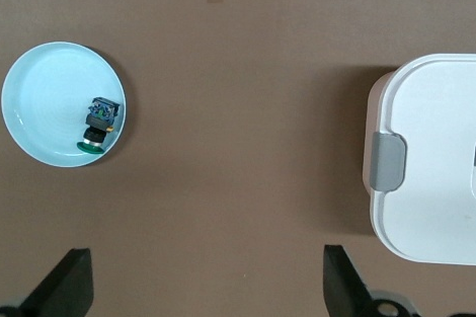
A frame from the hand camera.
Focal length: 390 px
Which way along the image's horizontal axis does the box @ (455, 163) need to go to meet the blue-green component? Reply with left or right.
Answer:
Left.
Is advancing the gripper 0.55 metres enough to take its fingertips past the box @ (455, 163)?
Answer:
Yep.
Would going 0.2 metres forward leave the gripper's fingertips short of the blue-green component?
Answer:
Yep.
